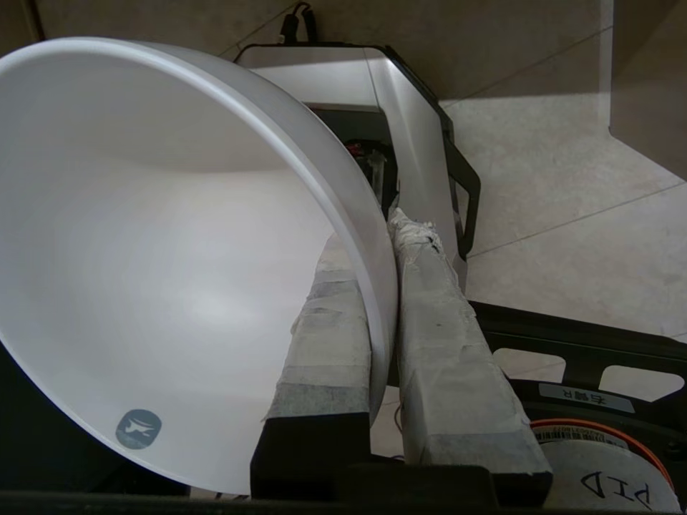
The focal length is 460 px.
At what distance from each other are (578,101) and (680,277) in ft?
1.485

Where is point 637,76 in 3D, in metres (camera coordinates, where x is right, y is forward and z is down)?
(0.455, 0.713, -0.281)

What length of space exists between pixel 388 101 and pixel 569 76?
1.316ft

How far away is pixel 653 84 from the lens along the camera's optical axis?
0.649 meters

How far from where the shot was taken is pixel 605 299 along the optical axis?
107.2 centimetres

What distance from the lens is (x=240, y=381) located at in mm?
159

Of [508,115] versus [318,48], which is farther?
[508,115]

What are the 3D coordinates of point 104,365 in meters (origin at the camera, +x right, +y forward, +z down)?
(-0.077, 0.149, 0.035)

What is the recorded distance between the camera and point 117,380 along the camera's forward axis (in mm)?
150

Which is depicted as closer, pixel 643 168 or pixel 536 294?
pixel 643 168

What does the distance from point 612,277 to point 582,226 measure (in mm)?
143

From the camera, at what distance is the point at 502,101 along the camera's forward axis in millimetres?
960

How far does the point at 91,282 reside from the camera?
0.146m

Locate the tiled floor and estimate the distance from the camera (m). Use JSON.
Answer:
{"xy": [596, 200], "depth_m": 0.989}

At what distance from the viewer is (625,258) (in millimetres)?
1021

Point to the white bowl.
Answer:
[153, 258]

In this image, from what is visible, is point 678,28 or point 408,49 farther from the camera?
point 408,49

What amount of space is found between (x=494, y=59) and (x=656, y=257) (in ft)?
1.820

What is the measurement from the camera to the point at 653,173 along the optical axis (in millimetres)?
936
